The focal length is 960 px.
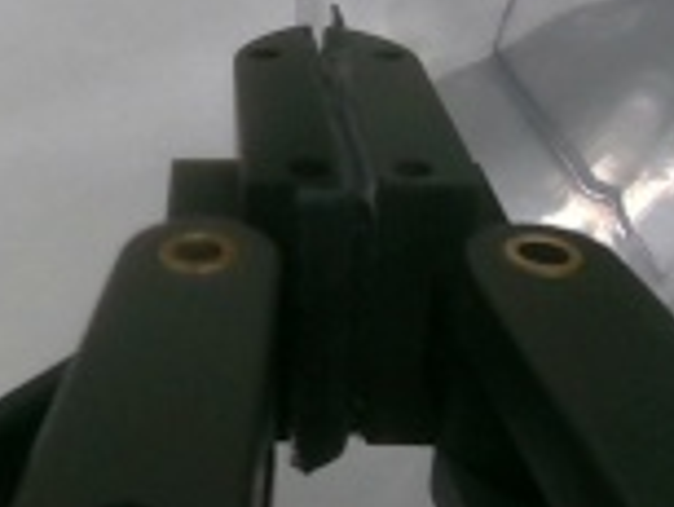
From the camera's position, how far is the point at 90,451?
0.060m

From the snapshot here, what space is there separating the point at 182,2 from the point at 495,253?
0.104 metres

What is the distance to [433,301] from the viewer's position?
9.0cm

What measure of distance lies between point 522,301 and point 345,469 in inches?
2.52

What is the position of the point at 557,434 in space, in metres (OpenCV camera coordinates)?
(0.015, 0.012, 0.067)

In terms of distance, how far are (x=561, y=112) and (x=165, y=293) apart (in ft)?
0.372

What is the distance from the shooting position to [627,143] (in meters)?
0.170

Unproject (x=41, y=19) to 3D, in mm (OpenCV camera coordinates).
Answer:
(-52, -41, 164)

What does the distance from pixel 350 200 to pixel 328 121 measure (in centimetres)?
1.6

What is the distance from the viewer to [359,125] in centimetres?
9.9

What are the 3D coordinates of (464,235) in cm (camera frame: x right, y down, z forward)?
(1.2, -0.2, 9.0)

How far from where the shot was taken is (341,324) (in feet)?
0.297

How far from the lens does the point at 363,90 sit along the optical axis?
0.106 metres

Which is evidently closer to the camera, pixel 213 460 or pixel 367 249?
pixel 213 460

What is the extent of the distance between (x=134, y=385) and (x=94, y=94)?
4.04 inches

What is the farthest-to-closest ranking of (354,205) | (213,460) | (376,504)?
(376,504) → (354,205) → (213,460)

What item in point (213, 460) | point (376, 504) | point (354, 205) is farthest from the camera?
point (376, 504)

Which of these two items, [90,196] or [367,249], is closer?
[367,249]

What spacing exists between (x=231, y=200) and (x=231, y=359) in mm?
29

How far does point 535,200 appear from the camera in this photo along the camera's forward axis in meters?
0.160

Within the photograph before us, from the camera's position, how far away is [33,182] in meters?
0.150

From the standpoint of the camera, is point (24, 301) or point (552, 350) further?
point (24, 301)

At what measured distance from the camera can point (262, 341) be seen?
71 mm
